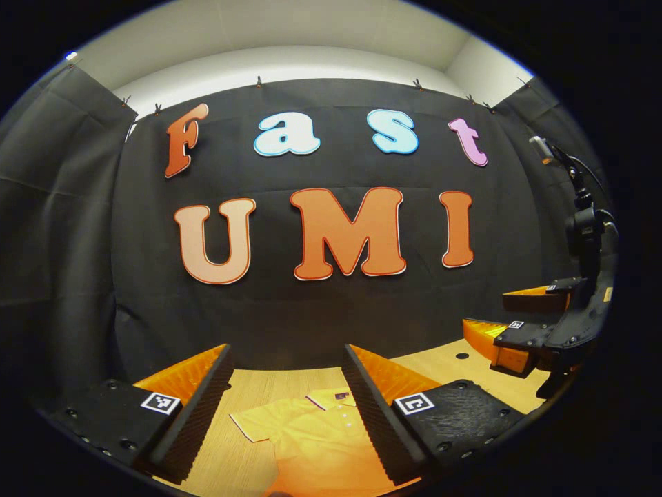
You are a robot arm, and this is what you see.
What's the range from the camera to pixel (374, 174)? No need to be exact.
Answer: 77 centimetres
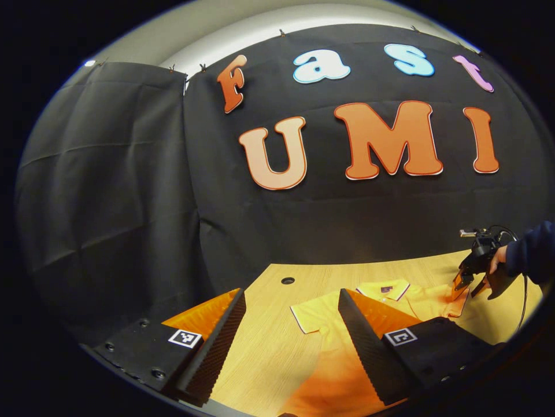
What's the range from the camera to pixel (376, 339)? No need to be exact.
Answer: 6 centimetres
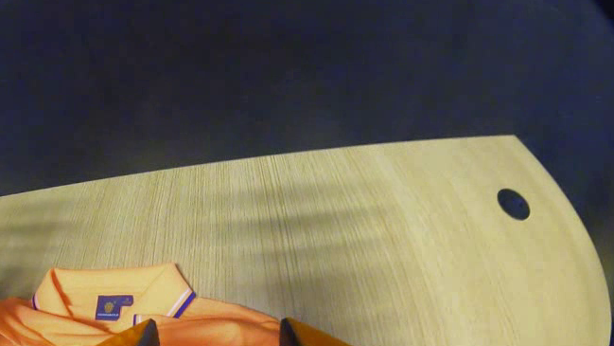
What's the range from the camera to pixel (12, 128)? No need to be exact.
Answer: 23 centimetres
